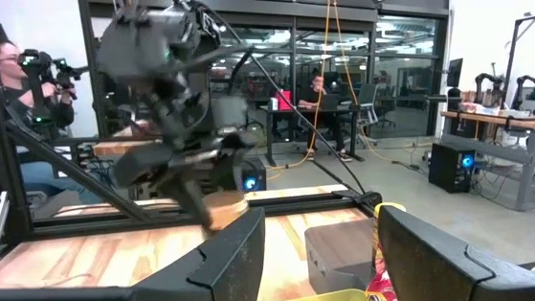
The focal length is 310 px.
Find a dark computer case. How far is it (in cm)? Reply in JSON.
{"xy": [453, 163], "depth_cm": 345.9}
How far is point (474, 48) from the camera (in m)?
4.29
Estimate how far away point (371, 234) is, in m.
0.52
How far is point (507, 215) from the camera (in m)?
2.94
